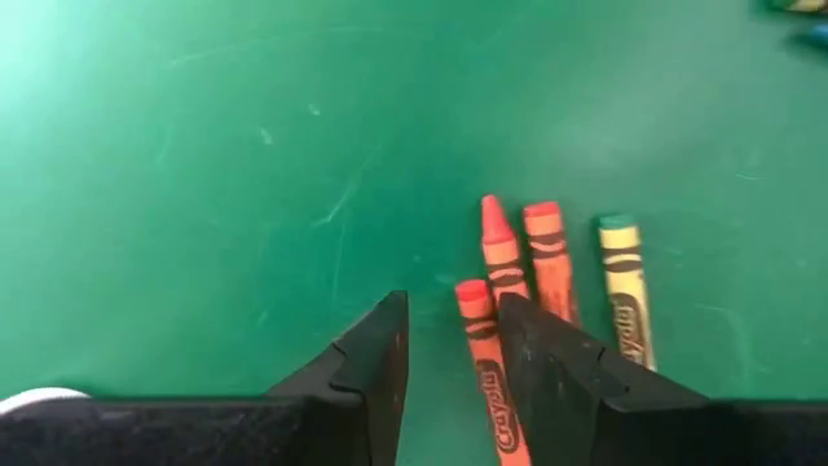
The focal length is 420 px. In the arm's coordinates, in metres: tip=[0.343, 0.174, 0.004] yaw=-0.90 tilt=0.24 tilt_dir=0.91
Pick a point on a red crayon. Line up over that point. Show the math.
Red crayon: at (489, 379)
Going straight down, the gripper lands at: (456, 307)
Offset right in the image ≈ 0.009 m
Offset up in the image ≈ -0.020 m
Image right, in the arm's axes = (cos(yaw), sin(yaw)) = (cos(-0.90), sin(-0.90)) = (0.622, -0.783)
Image up, in the arm's axes = (-sin(yaw), cos(yaw)) = (0.783, 0.622)
Move = offset right * image right + offset up * image up = 0.009 * (0.622, -0.783) + (-0.020) * (0.783, 0.622) = (-0.010, -0.019) m
Target = tip + move = (0.343, 0.174) + (-0.010, -0.019) = (0.333, 0.155) m
Length of the move = sqrt((-0.010)^2 + (-0.019)^2) = 0.021 m
Lined up before moving (within 0.02 m)? 0.021 >= 0.02, so no
